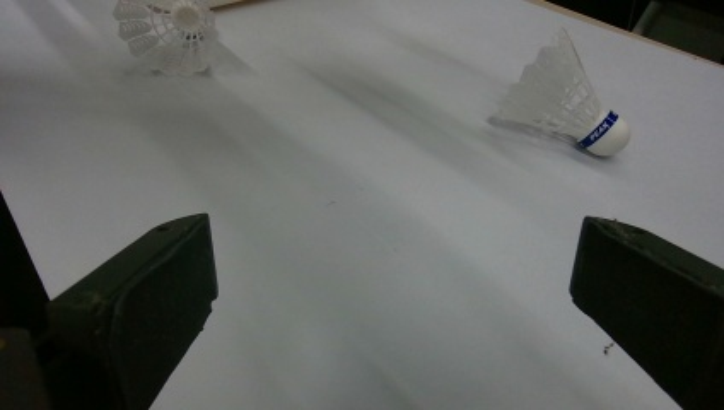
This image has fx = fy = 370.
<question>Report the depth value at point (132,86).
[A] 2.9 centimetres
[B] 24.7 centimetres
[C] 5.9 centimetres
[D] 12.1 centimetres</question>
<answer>[B]</answer>
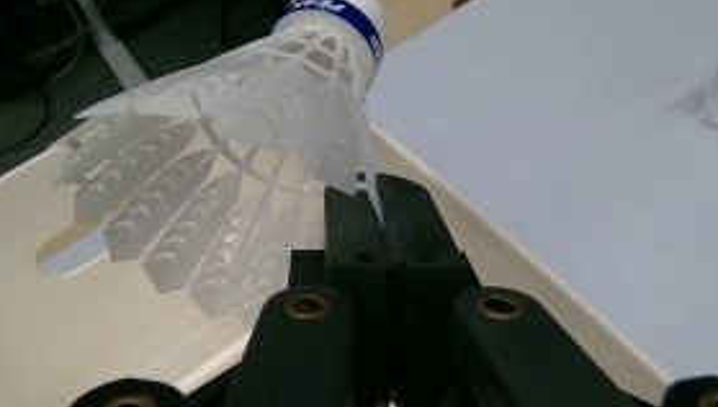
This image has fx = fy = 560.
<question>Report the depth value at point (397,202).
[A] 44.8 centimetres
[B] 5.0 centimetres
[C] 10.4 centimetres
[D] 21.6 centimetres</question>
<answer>[C]</answer>
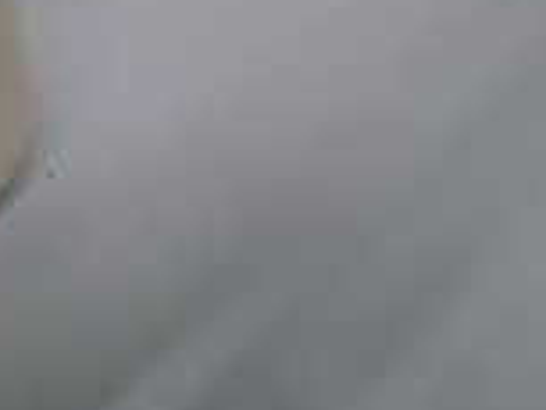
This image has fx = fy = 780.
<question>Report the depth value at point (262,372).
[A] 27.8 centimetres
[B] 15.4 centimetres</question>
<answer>[B]</answer>
